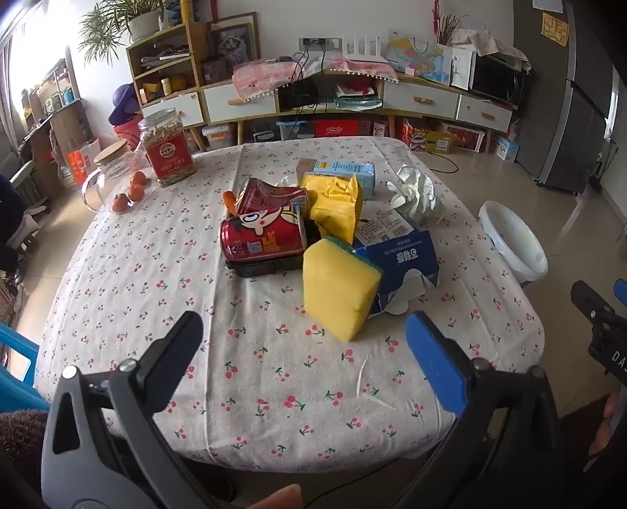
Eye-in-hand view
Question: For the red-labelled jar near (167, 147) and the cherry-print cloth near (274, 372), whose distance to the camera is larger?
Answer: The red-labelled jar sits farther back.

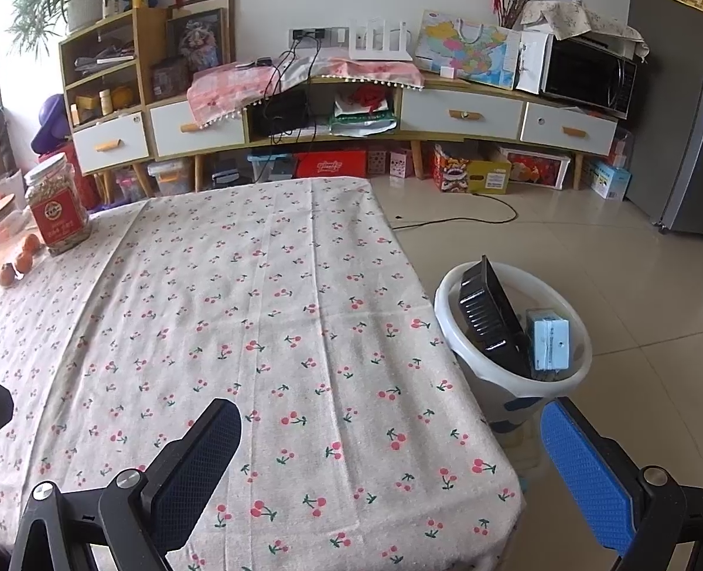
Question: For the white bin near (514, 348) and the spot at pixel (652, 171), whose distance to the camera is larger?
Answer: The spot at pixel (652, 171) sits farther back.

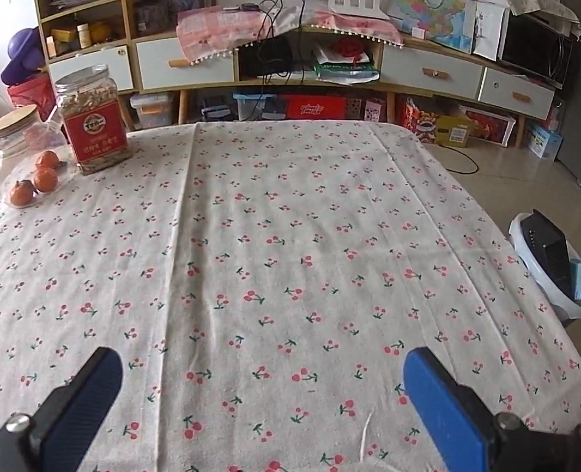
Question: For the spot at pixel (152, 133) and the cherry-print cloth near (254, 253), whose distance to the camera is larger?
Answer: The spot at pixel (152, 133) sits farther back.

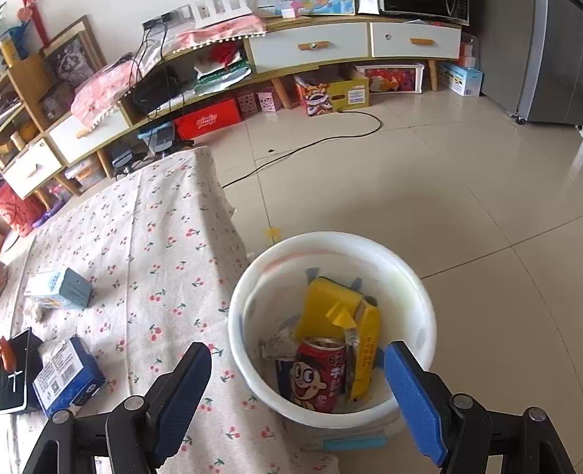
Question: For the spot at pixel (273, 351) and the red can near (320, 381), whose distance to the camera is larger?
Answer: The spot at pixel (273, 351) sits farther back.

